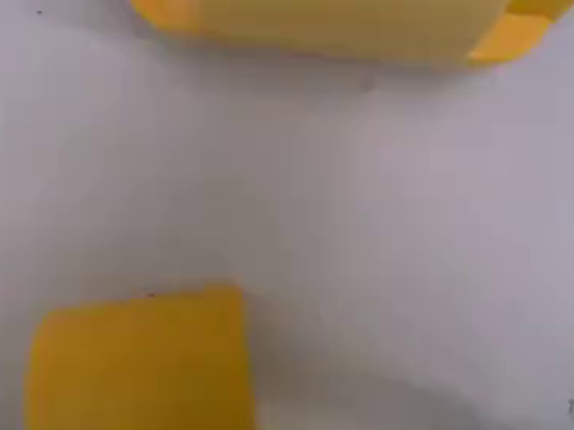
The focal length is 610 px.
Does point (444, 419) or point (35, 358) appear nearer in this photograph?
point (35, 358)

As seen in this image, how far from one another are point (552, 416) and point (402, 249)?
0.039 meters

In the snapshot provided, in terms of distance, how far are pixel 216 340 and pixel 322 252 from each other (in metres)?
0.025

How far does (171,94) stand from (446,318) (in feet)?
0.189

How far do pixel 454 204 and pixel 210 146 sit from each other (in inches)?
1.57

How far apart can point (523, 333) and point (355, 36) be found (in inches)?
2.32

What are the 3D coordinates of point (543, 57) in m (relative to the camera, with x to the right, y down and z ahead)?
(0.039, -0.024, 0.100)

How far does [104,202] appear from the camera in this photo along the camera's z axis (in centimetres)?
9.7

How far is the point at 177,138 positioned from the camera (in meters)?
0.097

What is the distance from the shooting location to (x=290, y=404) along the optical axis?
0.103 metres

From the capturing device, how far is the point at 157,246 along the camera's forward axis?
9.8cm

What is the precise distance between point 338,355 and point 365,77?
0.045 metres

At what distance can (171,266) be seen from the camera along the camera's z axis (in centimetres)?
9.9

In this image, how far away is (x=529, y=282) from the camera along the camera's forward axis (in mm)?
103

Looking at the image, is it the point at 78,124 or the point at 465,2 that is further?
the point at 78,124

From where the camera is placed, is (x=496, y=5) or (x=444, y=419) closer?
(x=496, y=5)

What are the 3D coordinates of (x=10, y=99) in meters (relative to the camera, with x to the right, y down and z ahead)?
(-0.044, -0.018, 0.094)

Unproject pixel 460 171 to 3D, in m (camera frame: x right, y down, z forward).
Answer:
(0.027, -0.007, 0.101)

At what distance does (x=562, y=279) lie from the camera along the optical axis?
10.4cm

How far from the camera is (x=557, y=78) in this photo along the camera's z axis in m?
0.100

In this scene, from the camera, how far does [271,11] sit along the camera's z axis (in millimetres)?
71
